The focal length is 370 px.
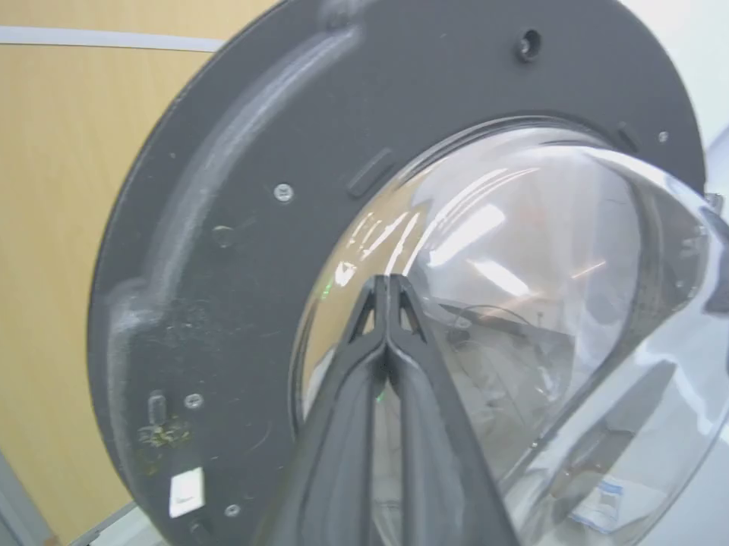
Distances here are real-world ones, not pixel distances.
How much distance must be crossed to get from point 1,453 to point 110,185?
0.336 meters

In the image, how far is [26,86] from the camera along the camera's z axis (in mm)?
383

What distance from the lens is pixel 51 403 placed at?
468mm

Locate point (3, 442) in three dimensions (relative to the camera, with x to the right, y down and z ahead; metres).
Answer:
(-0.415, 0.195, 0.439)

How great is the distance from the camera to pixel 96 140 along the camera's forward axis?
1.392ft

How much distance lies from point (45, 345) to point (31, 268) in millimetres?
95

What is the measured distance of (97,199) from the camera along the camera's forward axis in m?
0.441

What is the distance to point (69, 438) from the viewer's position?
0.498 meters

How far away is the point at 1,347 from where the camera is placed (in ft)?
1.354

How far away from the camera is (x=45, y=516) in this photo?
0.497 meters

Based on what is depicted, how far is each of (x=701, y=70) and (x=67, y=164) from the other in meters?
0.630

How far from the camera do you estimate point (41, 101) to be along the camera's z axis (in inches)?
15.22

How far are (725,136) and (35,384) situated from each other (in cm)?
76.9

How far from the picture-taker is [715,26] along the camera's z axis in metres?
0.270

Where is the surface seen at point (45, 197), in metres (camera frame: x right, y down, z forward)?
(-0.335, -0.079, 0.402)

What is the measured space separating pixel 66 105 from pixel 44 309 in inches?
8.88

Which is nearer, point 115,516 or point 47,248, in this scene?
point 47,248

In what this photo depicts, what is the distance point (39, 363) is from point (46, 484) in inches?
6.89

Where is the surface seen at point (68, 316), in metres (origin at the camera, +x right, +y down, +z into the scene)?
(-0.348, 0.051, 0.456)
